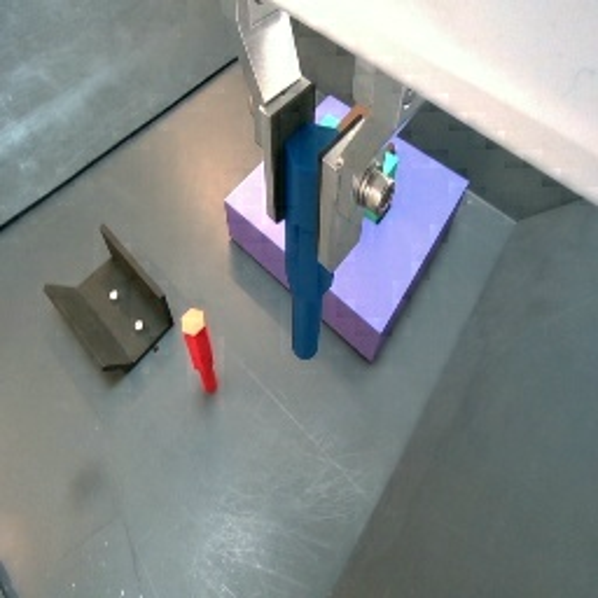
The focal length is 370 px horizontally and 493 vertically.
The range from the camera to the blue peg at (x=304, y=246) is 15 centimeters.
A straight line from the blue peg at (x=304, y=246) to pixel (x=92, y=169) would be 53 centimeters long.
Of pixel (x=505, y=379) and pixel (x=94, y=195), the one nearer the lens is pixel (x=505, y=379).
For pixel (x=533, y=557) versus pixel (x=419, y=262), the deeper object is pixel (x=419, y=262).
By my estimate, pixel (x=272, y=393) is 41 centimeters from the camera.
